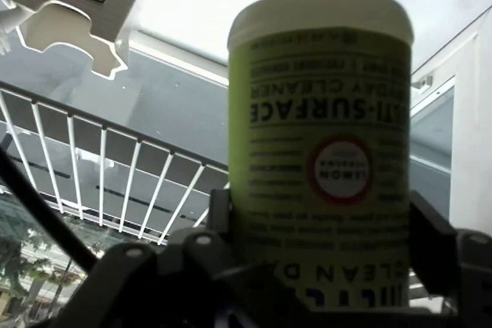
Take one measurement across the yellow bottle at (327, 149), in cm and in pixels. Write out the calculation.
True span ~ 5.9 cm
Edge pixels: (228, 149), (409, 149)
Span in the image = 409 - 228 = 181 px
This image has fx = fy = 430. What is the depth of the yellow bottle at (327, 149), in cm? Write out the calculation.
Depth = focal length * true span / span in the image = 430 * 5.9 / 181 = 14.0 cm
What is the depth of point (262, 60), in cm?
13.7
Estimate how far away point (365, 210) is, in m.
0.128
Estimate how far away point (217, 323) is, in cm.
10.4
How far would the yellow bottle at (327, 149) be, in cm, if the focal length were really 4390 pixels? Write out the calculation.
Depth = focal length * true span / span in the image = 4390 * 5.9 / 181 = 143.1 cm
